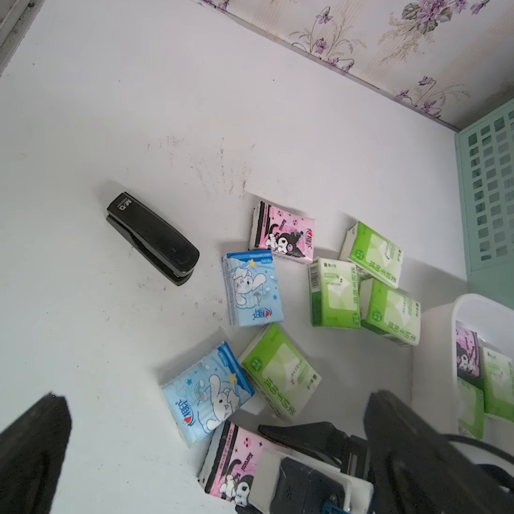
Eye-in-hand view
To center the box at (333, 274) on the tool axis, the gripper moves 13 centimetres right and 12 centimetres down.
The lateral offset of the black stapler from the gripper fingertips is 7 centimetres left.
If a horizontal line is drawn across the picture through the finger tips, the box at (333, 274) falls above it.
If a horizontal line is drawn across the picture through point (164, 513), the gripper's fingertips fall above it.
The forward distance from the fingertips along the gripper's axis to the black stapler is 21 centimetres.
